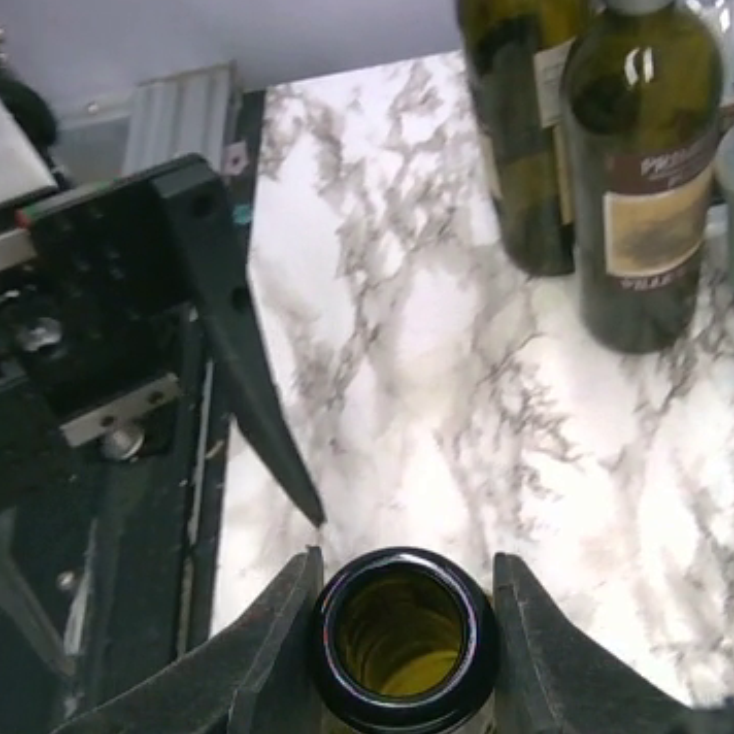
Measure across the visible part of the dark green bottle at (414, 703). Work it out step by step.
True span ≈ 2.6 cm
Endpoints: (327, 705), (492, 703)
Span in the image = sqrt((492 - 327)^2 + (705 - 703)^2) = 165 px
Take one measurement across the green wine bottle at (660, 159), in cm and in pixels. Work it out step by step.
True span ≈ 6.5 cm
Endpoints: (572, 159), (712, 159)
Span in the image = 712 - 572 = 140 px
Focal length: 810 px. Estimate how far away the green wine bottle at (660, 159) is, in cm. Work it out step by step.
Distance from the camera = focal length * true span / span in the image = 810 * 6.5 / 140 = 37.6 cm
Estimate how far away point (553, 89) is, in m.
0.41
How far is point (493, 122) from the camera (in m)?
0.45
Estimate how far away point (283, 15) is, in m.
0.68
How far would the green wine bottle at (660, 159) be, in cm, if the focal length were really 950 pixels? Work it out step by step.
Distance from the camera = focal length * true span / span in the image = 950 * 6.5 / 140 = 44.1 cm
